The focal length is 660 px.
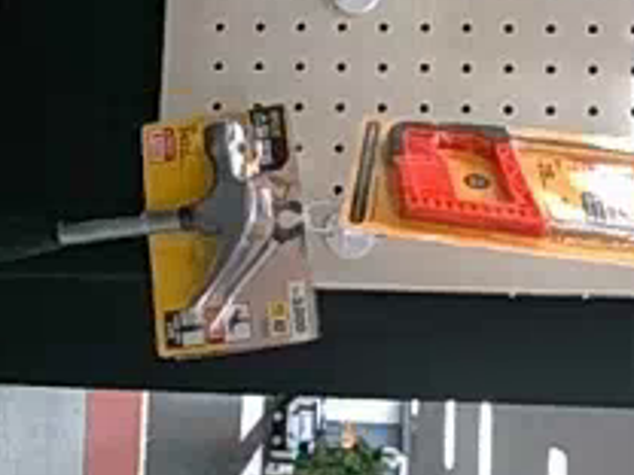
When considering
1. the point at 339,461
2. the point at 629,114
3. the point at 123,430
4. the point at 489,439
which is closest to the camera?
the point at 629,114

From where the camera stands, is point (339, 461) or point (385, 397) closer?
point (385, 397)

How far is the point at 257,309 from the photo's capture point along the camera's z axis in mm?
360

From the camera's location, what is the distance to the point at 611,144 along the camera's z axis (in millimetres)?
395

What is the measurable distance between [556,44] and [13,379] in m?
0.455

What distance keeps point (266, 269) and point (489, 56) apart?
226mm

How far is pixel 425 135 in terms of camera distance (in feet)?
1.282

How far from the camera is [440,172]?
366 millimetres

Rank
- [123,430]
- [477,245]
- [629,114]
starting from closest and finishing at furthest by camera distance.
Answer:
[477,245]
[629,114]
[123,430]

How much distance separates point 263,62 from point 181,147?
117 mm

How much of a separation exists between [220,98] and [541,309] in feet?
0.873

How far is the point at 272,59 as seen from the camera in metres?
0.464

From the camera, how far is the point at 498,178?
36.5cm

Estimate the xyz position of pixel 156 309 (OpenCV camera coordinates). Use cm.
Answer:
(-8.8, 4.0, 36.1)

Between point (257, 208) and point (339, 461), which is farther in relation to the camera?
point (339, 461)

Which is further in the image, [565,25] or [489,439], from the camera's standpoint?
[489,439]

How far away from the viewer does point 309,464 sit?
5.550 m

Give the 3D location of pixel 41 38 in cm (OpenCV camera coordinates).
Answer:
(-21.2, -15.3, 51.0)

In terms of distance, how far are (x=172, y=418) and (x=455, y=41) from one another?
299.4 centimetres

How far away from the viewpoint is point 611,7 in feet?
1.530

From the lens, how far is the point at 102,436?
2.707 meters

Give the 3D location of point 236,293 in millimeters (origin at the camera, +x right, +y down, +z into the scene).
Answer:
(-44, 31, 360)

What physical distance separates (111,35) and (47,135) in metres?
0.090
